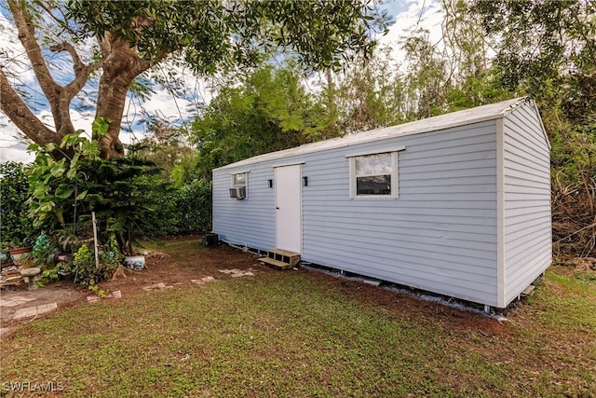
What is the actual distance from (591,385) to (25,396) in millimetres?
4100

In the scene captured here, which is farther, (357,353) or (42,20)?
(42,20)

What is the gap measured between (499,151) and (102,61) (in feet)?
21.9

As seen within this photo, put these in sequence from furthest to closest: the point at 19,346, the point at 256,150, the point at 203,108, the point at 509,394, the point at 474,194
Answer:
the point at 256,150 > the point at 203,108 > the point at 474,194 > the point at 19,346 > the point at 509,394

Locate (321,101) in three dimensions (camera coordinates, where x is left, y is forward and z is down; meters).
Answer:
(-0.86, 9.86, -3.53)

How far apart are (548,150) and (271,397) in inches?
241

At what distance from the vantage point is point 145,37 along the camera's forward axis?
2.54 meters

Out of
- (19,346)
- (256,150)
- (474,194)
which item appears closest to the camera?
(19,346)

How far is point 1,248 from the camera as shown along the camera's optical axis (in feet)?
16.6

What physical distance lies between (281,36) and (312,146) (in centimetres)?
351

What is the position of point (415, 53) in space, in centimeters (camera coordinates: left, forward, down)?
(-221, 512, -273)

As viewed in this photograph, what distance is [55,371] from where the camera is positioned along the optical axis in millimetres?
2146

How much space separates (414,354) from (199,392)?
1.80 m

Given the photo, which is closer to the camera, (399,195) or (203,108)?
(399,195)

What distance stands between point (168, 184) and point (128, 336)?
3.36 metres

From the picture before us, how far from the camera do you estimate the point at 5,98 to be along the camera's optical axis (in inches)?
185

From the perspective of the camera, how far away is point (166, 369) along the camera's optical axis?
7.21 feet

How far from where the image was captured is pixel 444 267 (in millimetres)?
3492

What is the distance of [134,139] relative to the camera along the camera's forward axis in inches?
211

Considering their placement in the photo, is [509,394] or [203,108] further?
[203,108]

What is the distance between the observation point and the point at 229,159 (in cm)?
1137

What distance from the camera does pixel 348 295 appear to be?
384cm

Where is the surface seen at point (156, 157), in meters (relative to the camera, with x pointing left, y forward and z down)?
(7.50, 14.52, -2.23)
